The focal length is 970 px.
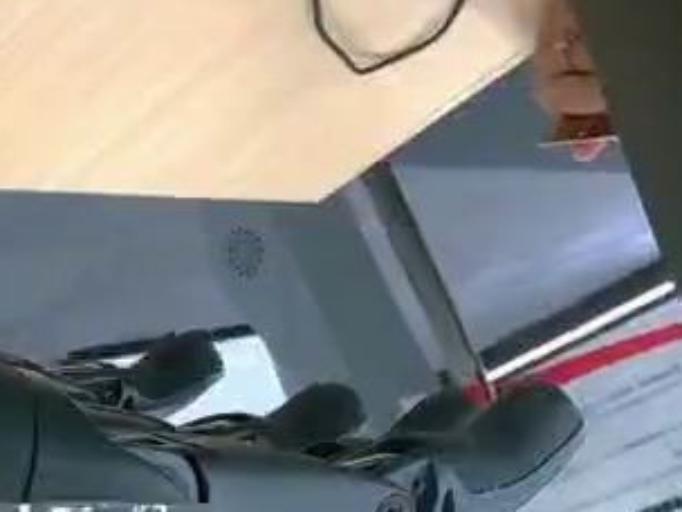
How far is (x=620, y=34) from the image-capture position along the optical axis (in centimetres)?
32.3

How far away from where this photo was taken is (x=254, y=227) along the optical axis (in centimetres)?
169.1

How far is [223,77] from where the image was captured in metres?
0.562

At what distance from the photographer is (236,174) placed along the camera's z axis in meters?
0.702

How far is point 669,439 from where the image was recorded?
24.240ft

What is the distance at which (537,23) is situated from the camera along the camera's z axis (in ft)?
2.182

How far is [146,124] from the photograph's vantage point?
575 millimetres

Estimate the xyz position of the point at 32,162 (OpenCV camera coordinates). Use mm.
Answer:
(-179, -55, 562)

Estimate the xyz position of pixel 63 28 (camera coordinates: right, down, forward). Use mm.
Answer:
(-131, -108, 449)

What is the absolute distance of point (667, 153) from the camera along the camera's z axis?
30.2cm

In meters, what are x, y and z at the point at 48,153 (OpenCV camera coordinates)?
(-0.170, -0.060, 0.559)

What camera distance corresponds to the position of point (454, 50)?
65.1 cm
